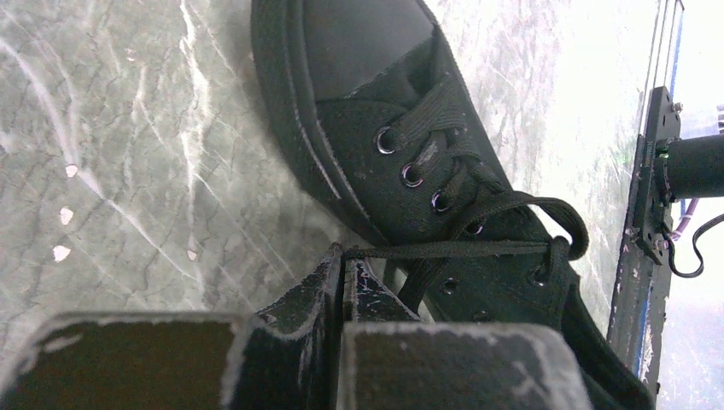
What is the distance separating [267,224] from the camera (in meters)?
0.14

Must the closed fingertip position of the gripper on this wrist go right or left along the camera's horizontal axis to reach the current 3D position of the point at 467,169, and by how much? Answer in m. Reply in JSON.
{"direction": "right", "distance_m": 0.048}

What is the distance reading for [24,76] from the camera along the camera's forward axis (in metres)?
0.10

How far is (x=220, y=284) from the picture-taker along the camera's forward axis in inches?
5.17

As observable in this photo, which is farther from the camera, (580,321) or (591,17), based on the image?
(591,17)

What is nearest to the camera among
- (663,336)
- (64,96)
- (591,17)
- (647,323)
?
(64,96)

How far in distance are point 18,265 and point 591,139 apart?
0.37 meters

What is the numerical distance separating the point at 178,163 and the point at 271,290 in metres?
0.06

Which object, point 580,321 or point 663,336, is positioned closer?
point 580,321

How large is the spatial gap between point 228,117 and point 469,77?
0.15 m

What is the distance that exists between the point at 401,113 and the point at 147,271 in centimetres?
9.9

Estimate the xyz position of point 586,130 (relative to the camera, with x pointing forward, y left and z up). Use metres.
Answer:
(0.315, -0.194, 0.066)

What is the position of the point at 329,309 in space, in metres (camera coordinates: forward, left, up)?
(0.085, 0.007, -0.024)

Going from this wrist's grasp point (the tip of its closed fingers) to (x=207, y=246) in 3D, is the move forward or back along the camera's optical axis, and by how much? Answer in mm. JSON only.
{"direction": "back", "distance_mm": 20}

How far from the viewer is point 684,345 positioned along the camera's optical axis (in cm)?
42.9

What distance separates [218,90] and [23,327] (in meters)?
0.09

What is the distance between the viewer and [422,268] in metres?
0.15

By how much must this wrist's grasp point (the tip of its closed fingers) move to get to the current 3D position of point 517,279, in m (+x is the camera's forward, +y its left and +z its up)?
(0.005, -0.072, -0.013)

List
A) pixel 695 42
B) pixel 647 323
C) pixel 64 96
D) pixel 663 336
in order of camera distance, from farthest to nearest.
pixel 695 42
pixel 663 336
pixel 647 323
pixel 64 96

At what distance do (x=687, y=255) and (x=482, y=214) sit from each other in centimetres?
48.3

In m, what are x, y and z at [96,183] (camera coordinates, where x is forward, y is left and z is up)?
(0.112, 0.081, 0.007)

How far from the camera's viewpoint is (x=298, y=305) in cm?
8.6

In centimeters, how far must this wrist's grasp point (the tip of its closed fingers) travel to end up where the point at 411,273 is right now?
2.8

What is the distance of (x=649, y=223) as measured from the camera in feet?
1.19

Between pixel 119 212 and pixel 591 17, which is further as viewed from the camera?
pixel 591 17

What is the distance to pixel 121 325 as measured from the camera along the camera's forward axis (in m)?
0.03

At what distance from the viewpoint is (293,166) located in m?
0.14
